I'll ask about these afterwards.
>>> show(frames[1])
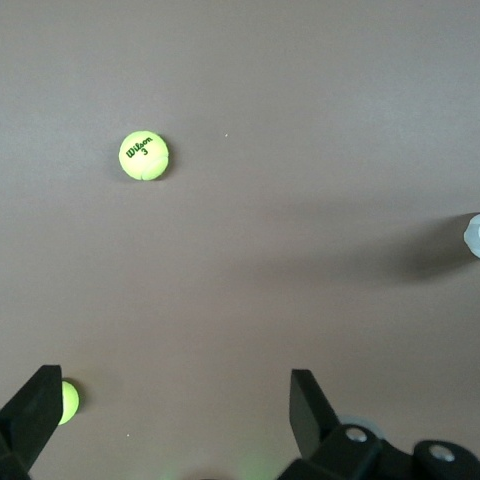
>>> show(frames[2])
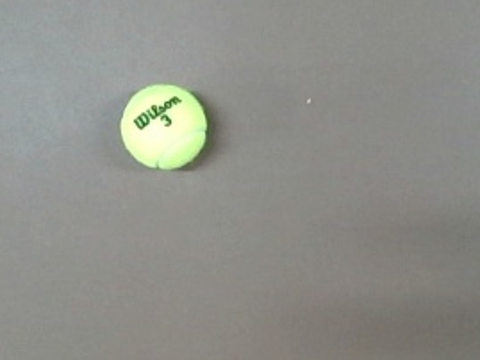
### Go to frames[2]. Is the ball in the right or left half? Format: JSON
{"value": "left"}

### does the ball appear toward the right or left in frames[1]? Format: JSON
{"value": "left"}

